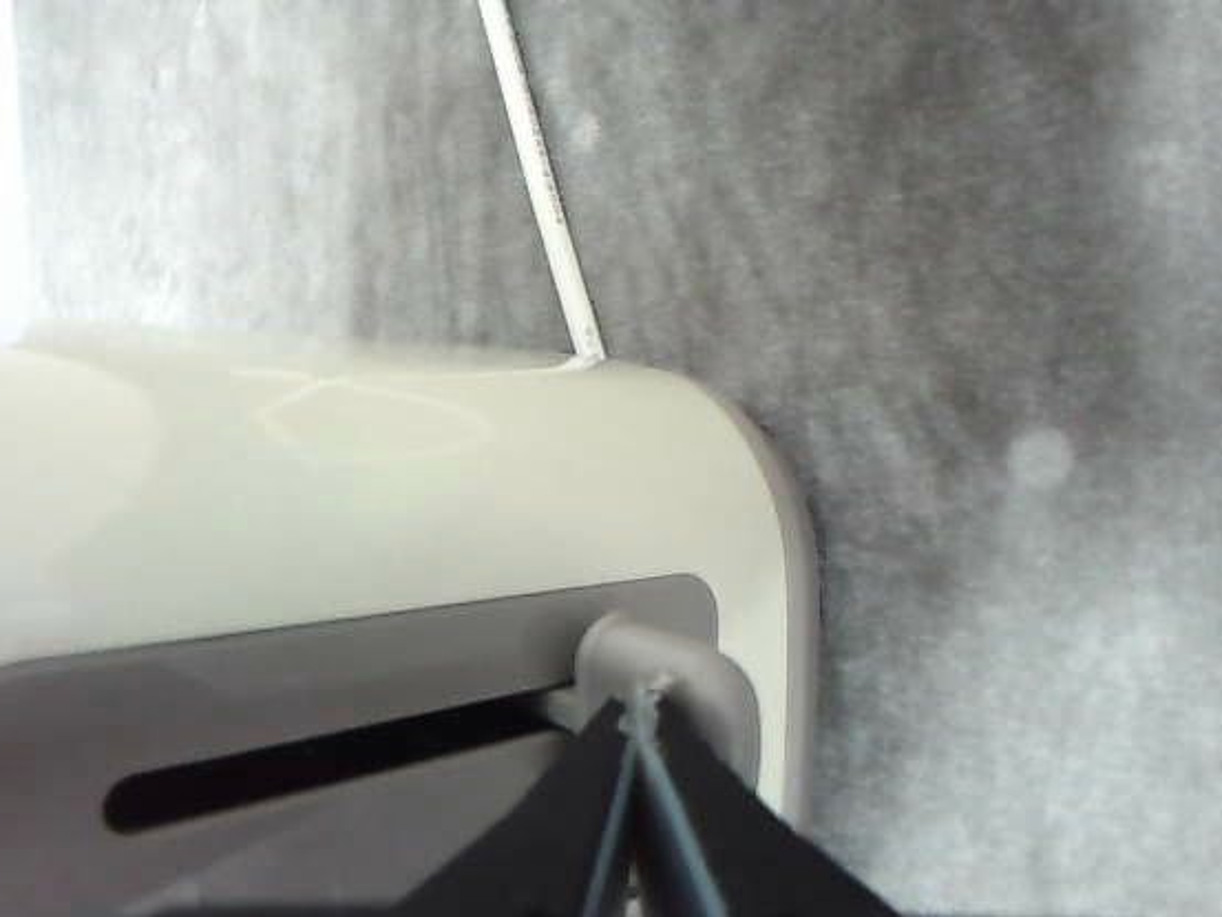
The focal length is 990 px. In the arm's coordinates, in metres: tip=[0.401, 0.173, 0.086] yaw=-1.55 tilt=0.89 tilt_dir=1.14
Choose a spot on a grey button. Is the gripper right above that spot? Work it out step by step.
Grey button: at (650, 663)
Spot straight below the gripper: (1002, 655)
Error right in the picture ≈ -0.016 m
Error up in the picture ≈ 0.003 m
Picture right, in the arm's axes = (cos(yaw), sin(yaw)) = (cos(-1.55), sin(-1.55)) = (0.021, -1.000)
Picture up, in the arm's axes = (-sin(yaw), cos(yaw)) = (1.000, 0.021)
Move = error right × picture right + error up × picture up = -0.016 × (0.021, -1.000) + 0.003 × (1.000, 0.021) = (0.003, 0.016) m
Goal = tip + move = (0.401, 0.173) + (0.003, 0.016) = (0.404, 0.189) m
Length of the move = √(0.003² + 0.016²) = 0.016 m
Lined up (within 0.02 m)? 0.016 < 0.02, so yes
